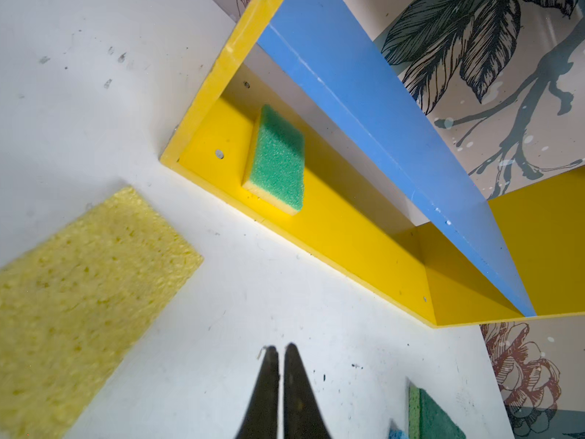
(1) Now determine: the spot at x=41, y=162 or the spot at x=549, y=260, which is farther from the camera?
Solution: The spot at x=549, y=260 is more distant.
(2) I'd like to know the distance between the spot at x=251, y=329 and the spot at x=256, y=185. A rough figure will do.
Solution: approx 126 millimeters
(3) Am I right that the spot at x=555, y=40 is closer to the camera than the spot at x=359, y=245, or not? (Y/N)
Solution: N
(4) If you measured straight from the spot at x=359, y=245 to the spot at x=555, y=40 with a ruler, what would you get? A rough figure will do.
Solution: 470 millimeters or so.
